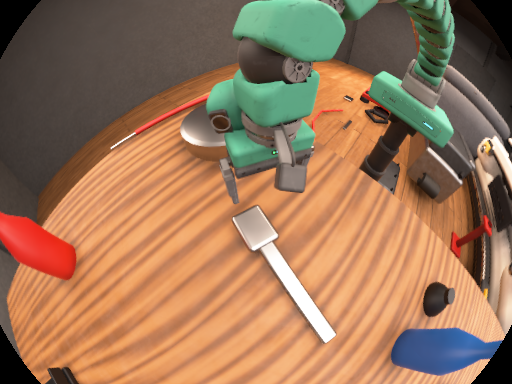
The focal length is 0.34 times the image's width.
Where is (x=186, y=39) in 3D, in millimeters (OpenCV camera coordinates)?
(-1323, -2904, 2213)

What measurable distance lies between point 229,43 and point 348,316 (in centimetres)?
456.6

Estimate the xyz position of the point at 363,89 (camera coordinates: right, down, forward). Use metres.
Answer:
(2.417, -2.305, 2.907)

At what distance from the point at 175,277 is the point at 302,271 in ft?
0.83

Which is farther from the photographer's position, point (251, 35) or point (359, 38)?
point (359, 38)

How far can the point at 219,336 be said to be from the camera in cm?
23.7

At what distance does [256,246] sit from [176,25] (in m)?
3.74

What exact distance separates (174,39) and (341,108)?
10.483 feet

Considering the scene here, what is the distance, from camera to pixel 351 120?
2078mm

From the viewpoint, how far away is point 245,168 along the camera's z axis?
8.30 inches

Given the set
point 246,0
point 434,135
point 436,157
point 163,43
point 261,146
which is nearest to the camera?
point 261,146

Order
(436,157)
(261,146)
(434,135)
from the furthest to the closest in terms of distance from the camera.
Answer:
(436,157), (434,135), (261,146)

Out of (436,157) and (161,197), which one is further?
(436,157)

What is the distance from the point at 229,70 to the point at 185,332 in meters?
4.12

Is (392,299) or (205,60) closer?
(392,299)

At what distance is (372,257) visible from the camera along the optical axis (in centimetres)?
31.3

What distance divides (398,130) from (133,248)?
99.8 centimetres

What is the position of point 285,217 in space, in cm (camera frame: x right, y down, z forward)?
(6.4, 5.5, 37.2)

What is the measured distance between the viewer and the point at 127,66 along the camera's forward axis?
1.80 meters

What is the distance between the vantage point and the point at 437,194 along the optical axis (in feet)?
3.60

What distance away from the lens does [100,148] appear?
183.2 centimetres

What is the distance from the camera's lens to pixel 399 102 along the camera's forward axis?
1.313 feet

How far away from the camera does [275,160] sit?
0.721 feet
